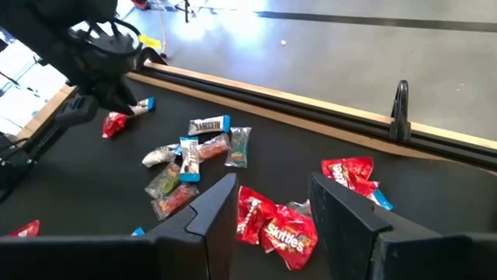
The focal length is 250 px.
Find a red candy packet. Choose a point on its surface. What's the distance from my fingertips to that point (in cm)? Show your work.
Where the fingertips would meet: at (277, 182), depth ≈ 10.9 cm
Red candy packet: at (256, 206), depth ≈ 35.6 cm
Forward = object depth − fingertip depth = 35.6 − 10.9 = 24.7 cm
Right of the fingertips ≈ -0.6 cm
Down from the fingertips ≈ 7.6 cm
Straight-line distance = √(forward² + right² + down²) = √(24.7² + (-0.6)² + 7.6²) = 25.8 cm
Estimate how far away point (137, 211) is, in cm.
43.7
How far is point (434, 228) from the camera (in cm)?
28.1
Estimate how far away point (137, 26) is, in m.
2.675
